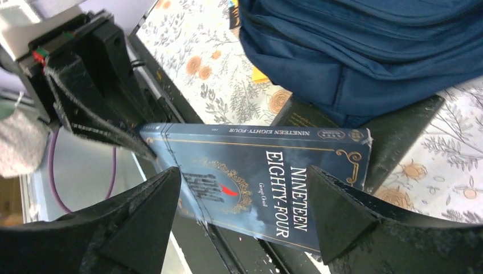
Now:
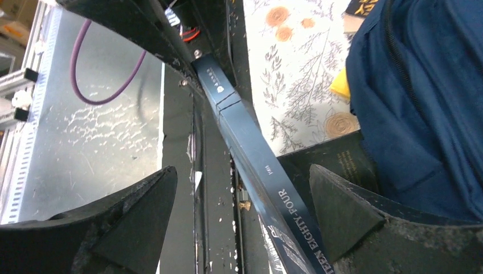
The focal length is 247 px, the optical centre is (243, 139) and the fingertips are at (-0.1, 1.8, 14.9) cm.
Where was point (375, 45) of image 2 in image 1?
[249, 29]
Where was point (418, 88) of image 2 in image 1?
[287, 31]
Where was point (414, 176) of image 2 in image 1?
[331, 86]
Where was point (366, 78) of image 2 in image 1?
[257, 51]
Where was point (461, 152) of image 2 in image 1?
[342, 48]
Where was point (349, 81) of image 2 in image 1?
[253, 63]
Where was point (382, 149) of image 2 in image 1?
[300, 87]
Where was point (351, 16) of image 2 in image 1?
[235, 29]
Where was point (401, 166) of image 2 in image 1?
[318, 86]
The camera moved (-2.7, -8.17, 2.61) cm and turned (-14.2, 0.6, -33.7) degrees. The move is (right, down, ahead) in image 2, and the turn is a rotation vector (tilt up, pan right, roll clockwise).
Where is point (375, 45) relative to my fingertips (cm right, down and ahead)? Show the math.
In image 1: (249, 29)
Lens distortion: small
With the camera's turn undone = (249, 29) rotated by (14.2, -0.6, 33.7) degrees = (335, -25)
Shift in y = -25 - 45 = -70 px
Pixels from centre = -25 - 139 = -164 px
Depth = (focal length * move down - pixels from centre * move ahead) / shift = (247 * (-8.17) - (-164) * 2.61) / (-70) = (-2017.99 - (-428.04)) / (-70) = -1589.95 / (-70) = 22.7 cm
Right of the camera ~ 12.3 cm
Down from the camera ~ -8.8 cm
From the fingertips = (right, down, depth) - fingertips = (12.3, -8.8, 22.7) - (-0.1, 1.8, 14.9) = (12.4, -10.6, 7.8) cm
If I closed now, would that point be between the fingertips? no
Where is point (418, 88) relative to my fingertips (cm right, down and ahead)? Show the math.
In image 1: (287, 31)
Lens distortion: small
With the camera's turn undone = (287, 31) rotated by (14.2, -0.6, 33.7) degrees = (369, 3)
Shift in y = 3 - 88 = -85 px
Pixels from centre = 3 - 139 = -136 px
Depth = (focal length * move down - pixels from centre * move ahead) / shift = (247 * (-8.17) - (-136) * 2.61) / (-85) = (-2017.99 - (-354.96)) / (-85) = -1663.03 / (-85) = 19.6 cm
Right of the camera ~ 14.1 cm
Down from the camera ~ -4.1 cm
From the fingertips = (right, down, depth) - fingertips = (14.1, -4.1, 19.6) - (-0.1, 1.8, 14.9) = (14.2, -5.9, 4.7) cm
If I closed now, would that point be between the fingertips? no
